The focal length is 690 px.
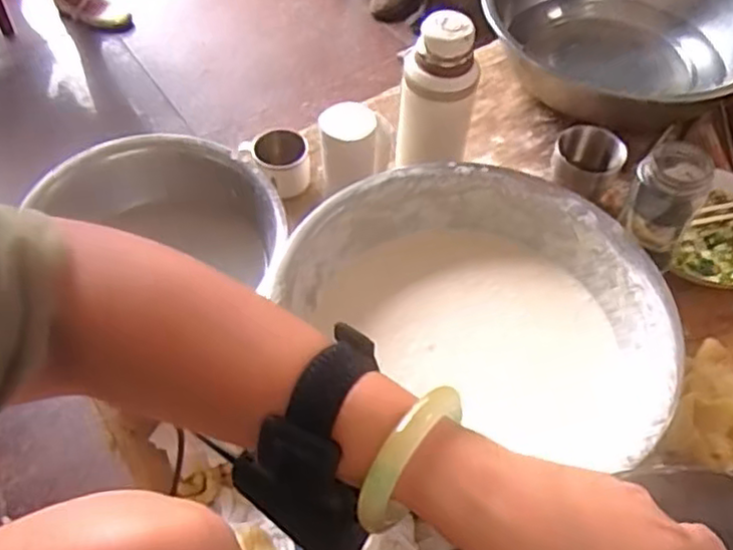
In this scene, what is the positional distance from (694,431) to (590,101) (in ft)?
1.406

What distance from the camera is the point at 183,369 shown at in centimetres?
30.0

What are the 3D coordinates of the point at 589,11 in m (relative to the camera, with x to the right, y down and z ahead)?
(0.339, -0.399, 1.042)

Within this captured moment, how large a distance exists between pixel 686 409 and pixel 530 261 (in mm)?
208

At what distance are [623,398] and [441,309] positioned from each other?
0.642 feet

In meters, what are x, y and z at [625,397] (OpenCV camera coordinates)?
(0.219, 0.104, 0.583)

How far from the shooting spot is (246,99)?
5.942 feet

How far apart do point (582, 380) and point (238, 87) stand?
1.432 metres

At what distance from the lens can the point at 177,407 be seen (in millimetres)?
316

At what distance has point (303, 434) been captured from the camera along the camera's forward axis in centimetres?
28.0

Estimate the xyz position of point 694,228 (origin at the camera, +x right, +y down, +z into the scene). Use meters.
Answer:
(0.380, -0.054, 0.797)

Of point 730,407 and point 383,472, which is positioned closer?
point 383,472

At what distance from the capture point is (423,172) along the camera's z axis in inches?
28.28

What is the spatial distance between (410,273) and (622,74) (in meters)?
0.526

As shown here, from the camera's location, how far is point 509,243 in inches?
29.13

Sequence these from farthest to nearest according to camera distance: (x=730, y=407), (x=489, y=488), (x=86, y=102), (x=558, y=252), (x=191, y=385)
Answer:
1. (x=86, y=102)
2. (x=558, y=252)
3. (x=730, y=407)
4. (x=191, y=385)
5. (x=489, y=488)

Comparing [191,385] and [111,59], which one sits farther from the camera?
[111,59]

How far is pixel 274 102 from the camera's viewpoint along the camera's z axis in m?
1.798

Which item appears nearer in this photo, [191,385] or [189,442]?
[191,385]

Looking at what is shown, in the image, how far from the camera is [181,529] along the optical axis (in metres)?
0.394

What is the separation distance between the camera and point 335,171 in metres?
0.783

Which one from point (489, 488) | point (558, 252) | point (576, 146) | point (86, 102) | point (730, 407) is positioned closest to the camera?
point (489, 488)

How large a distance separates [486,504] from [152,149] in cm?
58.8
